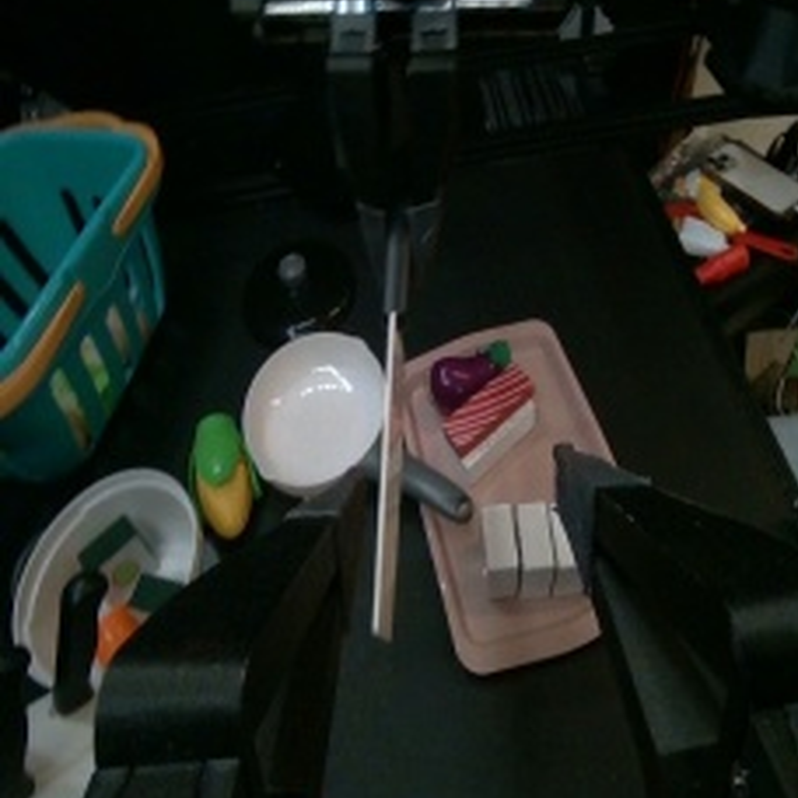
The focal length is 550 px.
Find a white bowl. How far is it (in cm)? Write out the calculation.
Position in the image: (313, 407)
Opposite edges: (266, 363), (360, 457)
Size in the image = √((360 − 266)² + (457 − 363)²) = 133 px
Real size ≈ 10.7 cm
Distance = focal length × real size / size in the image = 550 × 10.7 / 133 = 44.2 cm
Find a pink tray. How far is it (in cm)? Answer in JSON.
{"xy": [491, 635], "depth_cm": 36.8}
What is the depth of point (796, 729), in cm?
6.9
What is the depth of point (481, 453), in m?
0.417
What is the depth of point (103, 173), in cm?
51.0
